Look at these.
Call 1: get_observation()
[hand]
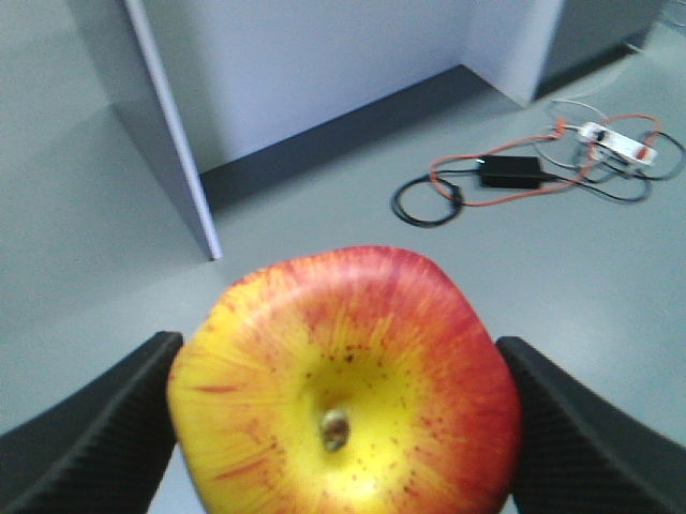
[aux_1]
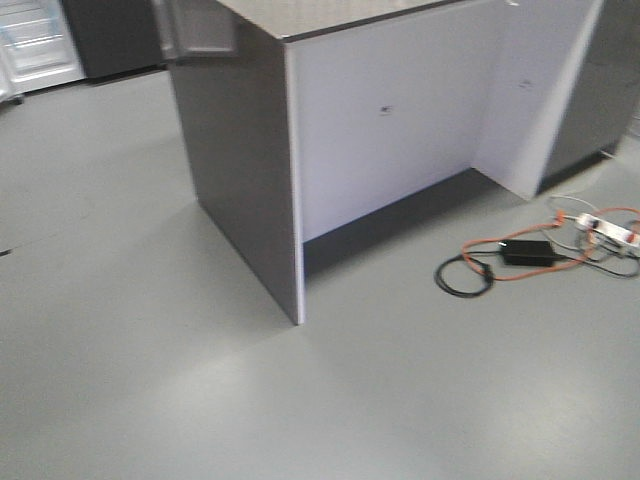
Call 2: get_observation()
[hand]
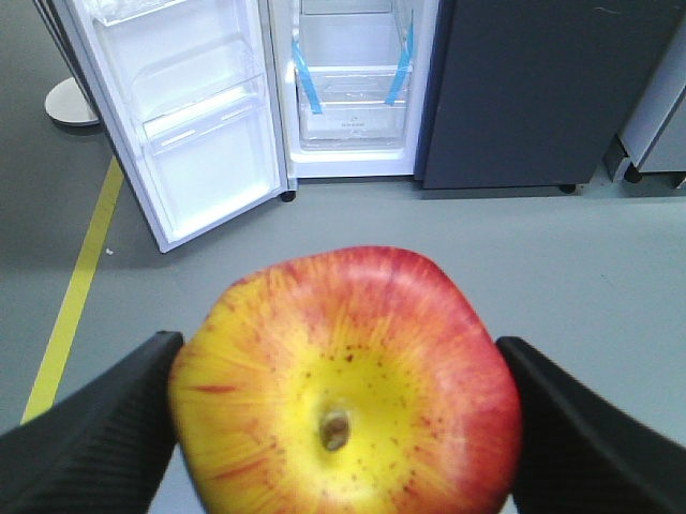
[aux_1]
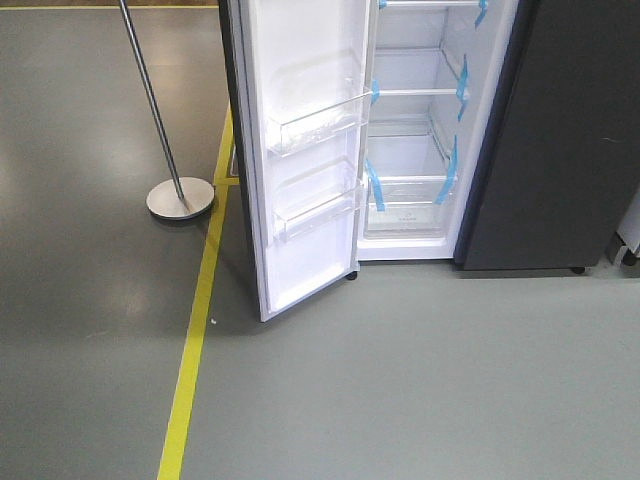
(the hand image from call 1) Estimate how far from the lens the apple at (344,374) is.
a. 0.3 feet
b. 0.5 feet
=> a
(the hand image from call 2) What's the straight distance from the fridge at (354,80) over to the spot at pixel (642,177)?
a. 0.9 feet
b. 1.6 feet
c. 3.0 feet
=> c
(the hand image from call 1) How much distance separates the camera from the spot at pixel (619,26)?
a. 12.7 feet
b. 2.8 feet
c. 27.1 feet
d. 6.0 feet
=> d
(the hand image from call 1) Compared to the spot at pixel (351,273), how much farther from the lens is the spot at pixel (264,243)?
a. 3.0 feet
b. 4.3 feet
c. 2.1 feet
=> b
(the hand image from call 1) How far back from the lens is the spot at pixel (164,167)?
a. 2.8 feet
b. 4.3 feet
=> b
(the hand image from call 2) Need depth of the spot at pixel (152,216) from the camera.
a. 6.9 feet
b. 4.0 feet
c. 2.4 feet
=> b
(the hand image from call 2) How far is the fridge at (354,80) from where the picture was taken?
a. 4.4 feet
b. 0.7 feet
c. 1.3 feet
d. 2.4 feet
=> a
